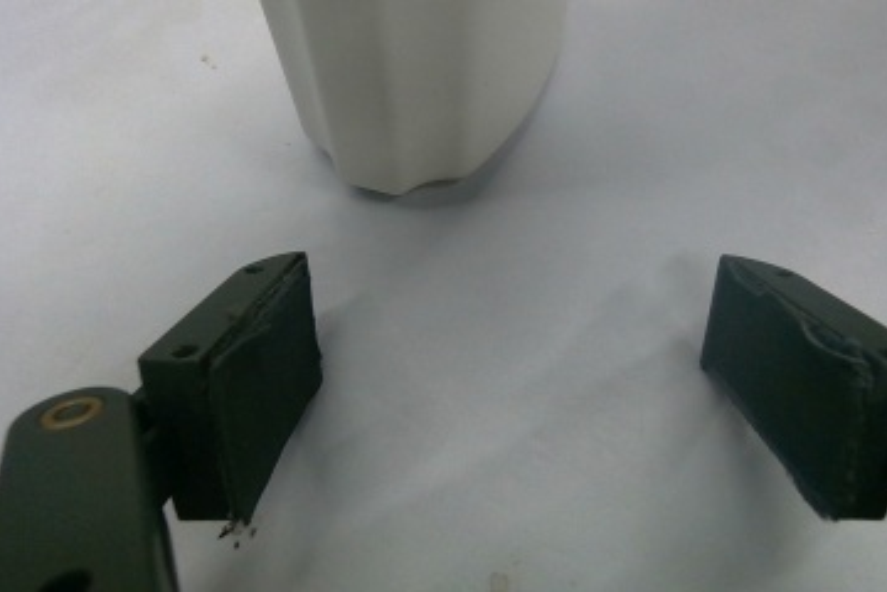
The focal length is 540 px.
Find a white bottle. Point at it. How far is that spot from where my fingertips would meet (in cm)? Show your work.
Where the fingertips would meet: at (501, 273), depth ≈ 10.8 cm
White bottle: at (417, 75), depth ≈ 9.2 cm
Forward = object depth − fingertip depth = 9.2 − 10.8 = -1.6 cm
Right of the fingertips ≈ -1.5 cm
Down from the fingertips ≈ -3.3 cm
Total distance = √(forward² + right² + down²) = √((-1.6)² + (-1.5)² + (-3.3)²) = 4.0 cm
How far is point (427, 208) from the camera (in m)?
0.120
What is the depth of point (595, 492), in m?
0.095
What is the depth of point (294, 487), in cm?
9.5
